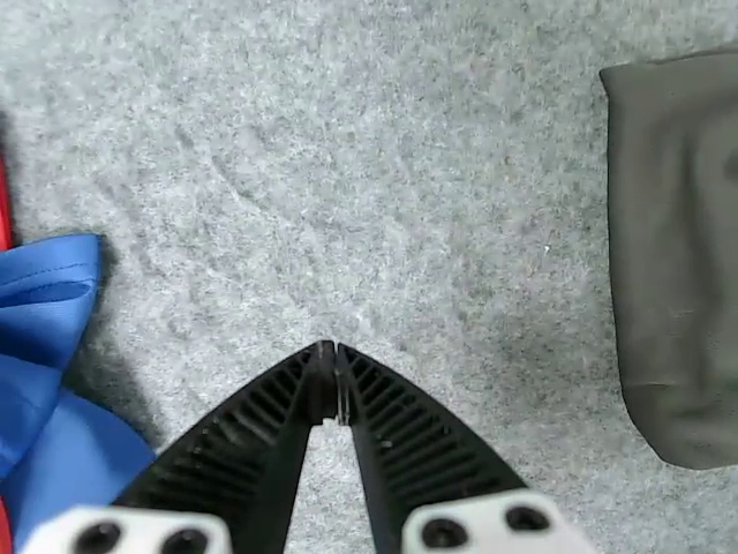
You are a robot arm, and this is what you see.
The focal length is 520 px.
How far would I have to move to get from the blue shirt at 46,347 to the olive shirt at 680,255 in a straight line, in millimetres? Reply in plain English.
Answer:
About 253 millimetres apart.
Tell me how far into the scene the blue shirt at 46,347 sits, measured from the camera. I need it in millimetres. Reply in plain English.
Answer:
Depth: 207 millimetres.
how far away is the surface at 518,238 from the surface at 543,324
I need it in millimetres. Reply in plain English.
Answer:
They're about 39 millimetres apart.
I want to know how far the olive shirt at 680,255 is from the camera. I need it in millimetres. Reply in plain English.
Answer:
The olive shirt at 680,255 sits about 210 millimetres away.
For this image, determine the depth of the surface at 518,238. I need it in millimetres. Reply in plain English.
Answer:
209 millimetres.
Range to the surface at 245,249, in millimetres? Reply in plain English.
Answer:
Somewhere near 211 millimetres.
